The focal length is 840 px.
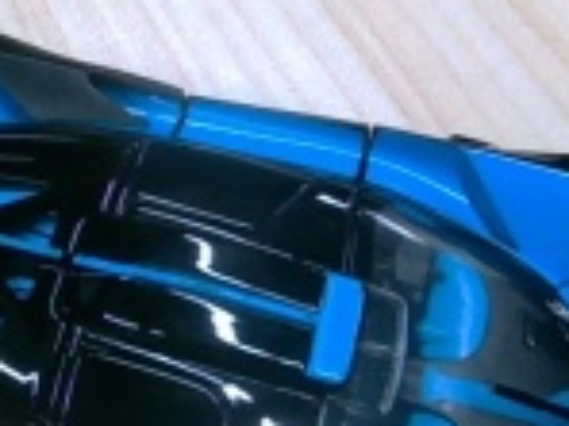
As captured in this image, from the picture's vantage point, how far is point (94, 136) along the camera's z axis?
0.100 metres

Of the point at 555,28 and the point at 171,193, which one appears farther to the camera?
the point at 555,28

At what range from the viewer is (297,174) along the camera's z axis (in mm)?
100

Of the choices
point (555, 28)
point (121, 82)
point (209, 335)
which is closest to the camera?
point (209, 335)

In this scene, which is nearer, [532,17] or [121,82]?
[121,82]

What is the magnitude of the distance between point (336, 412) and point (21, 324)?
0.034 meters

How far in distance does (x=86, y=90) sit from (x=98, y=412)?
0.141ft

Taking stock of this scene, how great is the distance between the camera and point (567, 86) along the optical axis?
0.469ft

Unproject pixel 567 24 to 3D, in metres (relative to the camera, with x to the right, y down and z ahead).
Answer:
(0.047, -0.032, 0.149)

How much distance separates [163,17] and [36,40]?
23 mm

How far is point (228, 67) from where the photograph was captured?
0.464ft

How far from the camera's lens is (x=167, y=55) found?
0.142 m

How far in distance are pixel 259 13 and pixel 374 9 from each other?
20 millimetres

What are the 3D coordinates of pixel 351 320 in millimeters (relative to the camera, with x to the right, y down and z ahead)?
(6, 11, 88)

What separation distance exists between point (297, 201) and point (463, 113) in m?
0.053

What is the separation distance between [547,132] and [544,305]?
0.047 meters

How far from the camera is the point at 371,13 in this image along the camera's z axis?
14.8cm

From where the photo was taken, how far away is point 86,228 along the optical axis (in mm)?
91

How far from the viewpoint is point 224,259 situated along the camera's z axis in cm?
9.1

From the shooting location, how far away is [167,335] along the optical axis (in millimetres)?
87

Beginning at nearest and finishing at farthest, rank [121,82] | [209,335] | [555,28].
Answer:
[209,335] → [121,82] → [555,28]

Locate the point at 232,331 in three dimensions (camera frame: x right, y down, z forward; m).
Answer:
(-0.006, 0.012, 0.087)

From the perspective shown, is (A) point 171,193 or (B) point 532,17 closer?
(A) point 171,193
